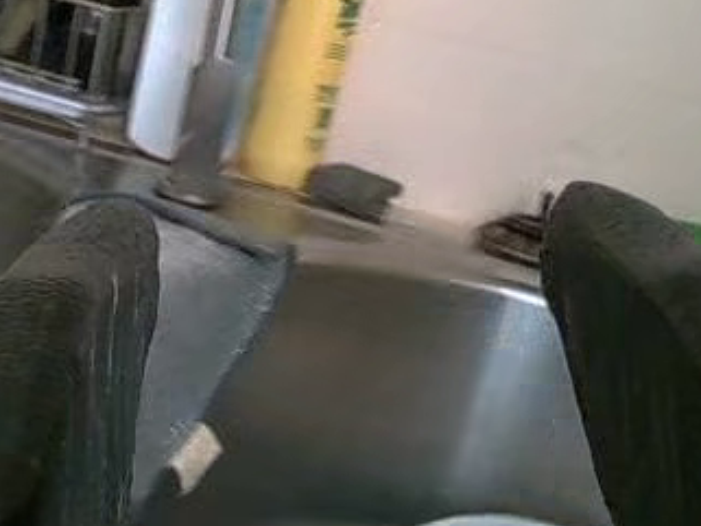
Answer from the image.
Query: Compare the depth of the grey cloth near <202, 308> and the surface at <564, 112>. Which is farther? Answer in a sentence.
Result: Of the grey cloth near <202, 308> and the surface at <564, 112>, the one farther from the camera is the surface at <564, 112>.
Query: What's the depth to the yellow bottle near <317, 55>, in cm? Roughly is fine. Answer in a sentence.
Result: The yellow bottle near <317, 55> sits 54 centimetres from the camera.
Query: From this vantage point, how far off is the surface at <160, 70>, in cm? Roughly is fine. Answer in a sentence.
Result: From the lens, the surface at <160, 70> is about 52 centimetres away.
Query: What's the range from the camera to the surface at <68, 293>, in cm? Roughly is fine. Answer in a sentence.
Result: The surface at <68, 293> lies at roughly 7 centimetres from the camera.
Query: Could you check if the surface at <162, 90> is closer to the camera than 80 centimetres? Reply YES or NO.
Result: YES
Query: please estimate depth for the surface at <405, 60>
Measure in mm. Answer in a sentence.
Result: The distance between the lens and the surface at <405, 60> is 571 millimetres.
